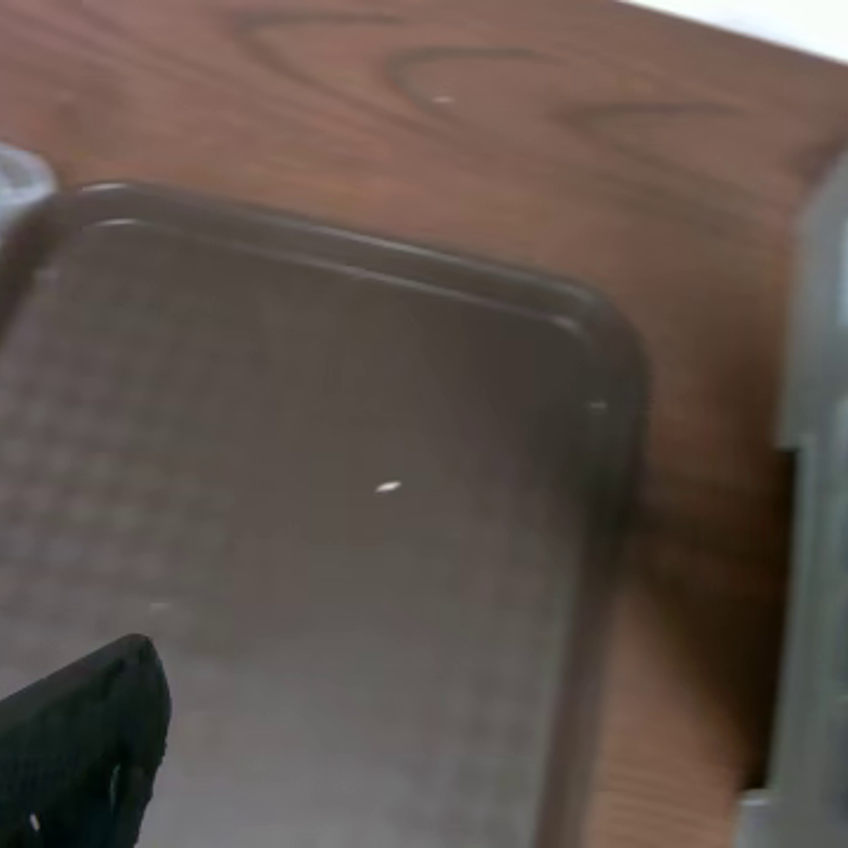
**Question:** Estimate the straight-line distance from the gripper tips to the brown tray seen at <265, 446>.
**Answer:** 26.4 cm

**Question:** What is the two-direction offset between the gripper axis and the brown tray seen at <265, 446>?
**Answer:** left: 11.6 cm and down: 7.7 cm

